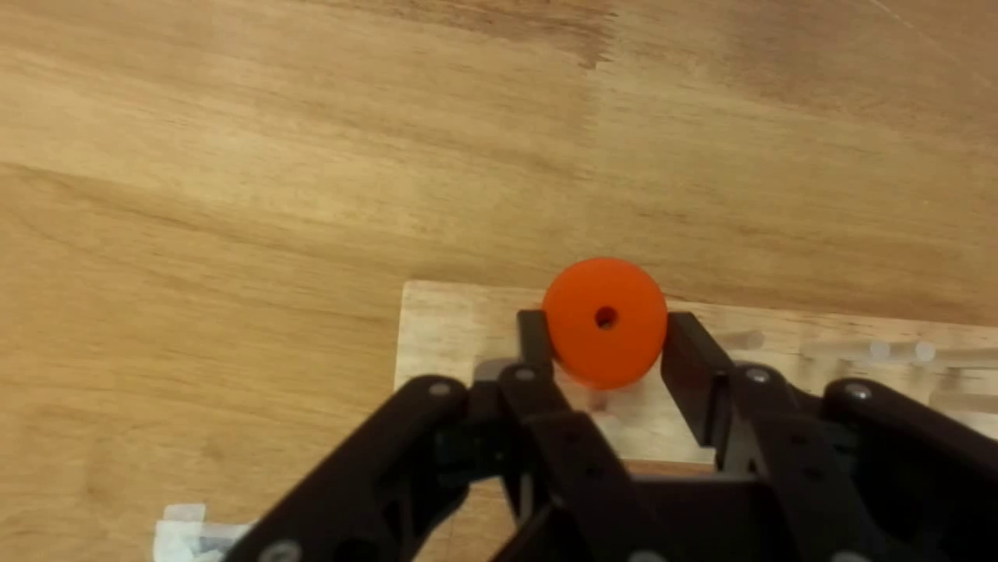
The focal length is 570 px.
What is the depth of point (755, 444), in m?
0.096
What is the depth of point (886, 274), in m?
0.217
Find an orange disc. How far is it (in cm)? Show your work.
Location: (606, 292)
Edge pixels: (591, 259), (625, 386)
Apparent size = sqrt((625 - 591)^2 + (386 - 259)^2) = 131 px
True size: about 3.7 cm
Depth = focal length * true size / apparent size = 570 * 3.7 / 131 = 16.1 cm
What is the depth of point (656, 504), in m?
0.087
